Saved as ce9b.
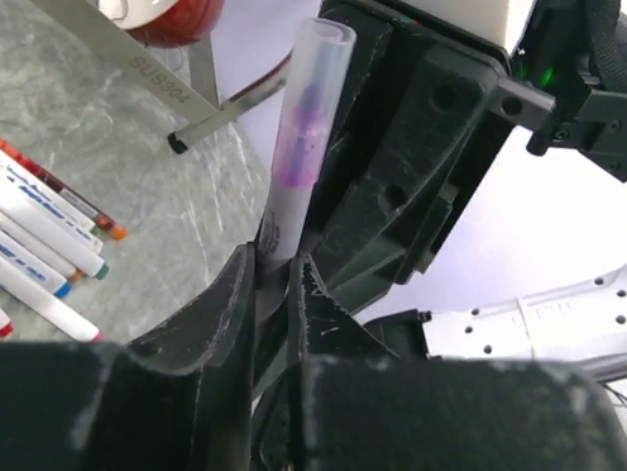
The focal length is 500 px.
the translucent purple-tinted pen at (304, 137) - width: 1.2 cm
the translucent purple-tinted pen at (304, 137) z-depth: 11.7 cm
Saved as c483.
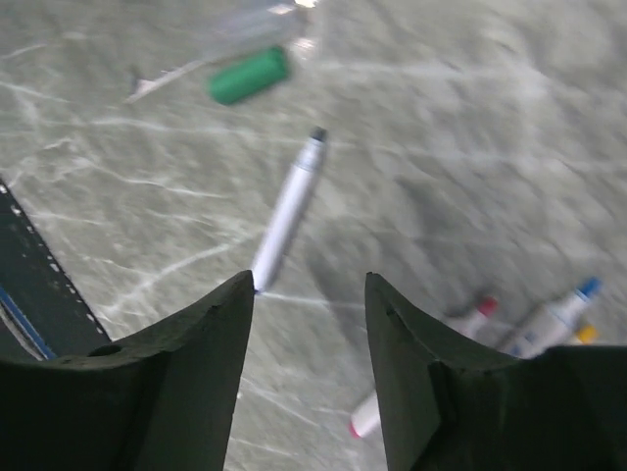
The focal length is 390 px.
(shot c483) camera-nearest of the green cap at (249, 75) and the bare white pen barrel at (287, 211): The green cap
